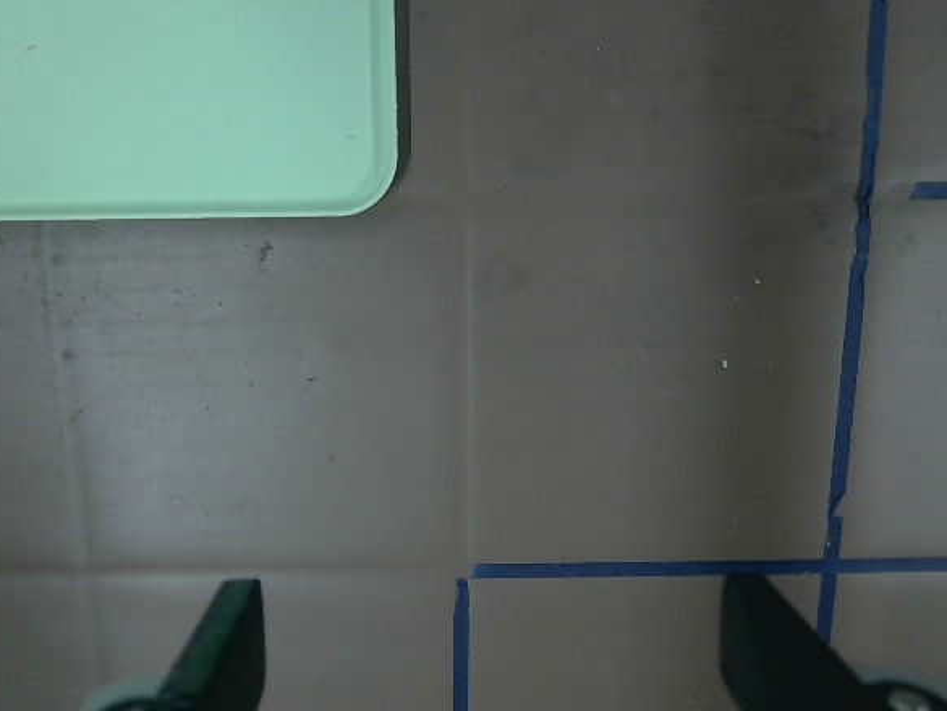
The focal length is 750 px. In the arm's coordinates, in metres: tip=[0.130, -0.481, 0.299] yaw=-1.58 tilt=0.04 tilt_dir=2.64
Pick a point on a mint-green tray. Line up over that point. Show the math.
Mint-green tray: pixel (102, 75)
Spot straight below the gripper: (462, 356)
Offset right in the image ≈ -0.202 m
Offset up in the image ≈ 0.168 m
Image right, in the arm's axes = (cos(yaw), sin(yaw)) = (cos(-1.58), sin(-1.58)) = (-0.009, -1.000)
Image up, in the arm's axes = (-sin(yaw), cos(yaw)) = (1.000, -0.009)
Move = offset right · image right + offset up · image up = -0.202 · (-0.009, -1.000) + 0.168 · (1.000, -0.009) = (0.170, 0.200) m
New position = tip + move = (0.130, -0.481) + (0.170, 0.200) = (0.300, -0.281) m
Length of the move = √(0.170² + 0.200²) = 0.262 m
Lined up before the move (within 0.02 m)? 0.262 ≥ 0.02, so no
